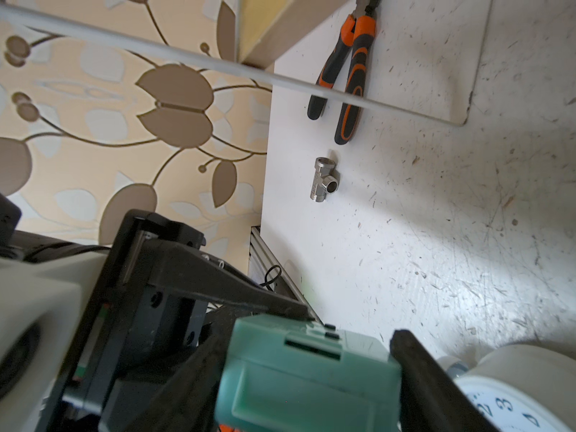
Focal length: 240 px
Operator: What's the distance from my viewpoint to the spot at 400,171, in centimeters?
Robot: Close to 21.2 centimeters.
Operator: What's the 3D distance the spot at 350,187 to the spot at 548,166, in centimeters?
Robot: Looks like 16.7 centimeters.
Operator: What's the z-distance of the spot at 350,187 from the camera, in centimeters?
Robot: Somewhere near 27.4 centimeters.
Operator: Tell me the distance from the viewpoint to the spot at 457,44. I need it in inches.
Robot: That's 6.5 inches.
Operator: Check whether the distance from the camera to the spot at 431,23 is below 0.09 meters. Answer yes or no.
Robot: No.
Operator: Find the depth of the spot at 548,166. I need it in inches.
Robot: It's roughly 4.8 inches from the lens.
